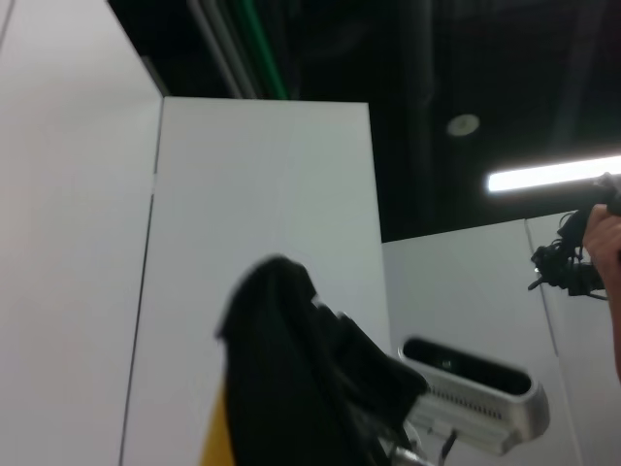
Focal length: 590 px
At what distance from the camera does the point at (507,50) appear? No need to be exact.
Looks like 267 cm.
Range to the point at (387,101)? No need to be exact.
288 cm or so.
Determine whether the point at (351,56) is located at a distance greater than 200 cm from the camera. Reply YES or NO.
YES
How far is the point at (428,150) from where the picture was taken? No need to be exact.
About 308 cm.
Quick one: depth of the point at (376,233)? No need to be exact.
100 cm from the camera.
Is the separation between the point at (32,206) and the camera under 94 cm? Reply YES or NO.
YES
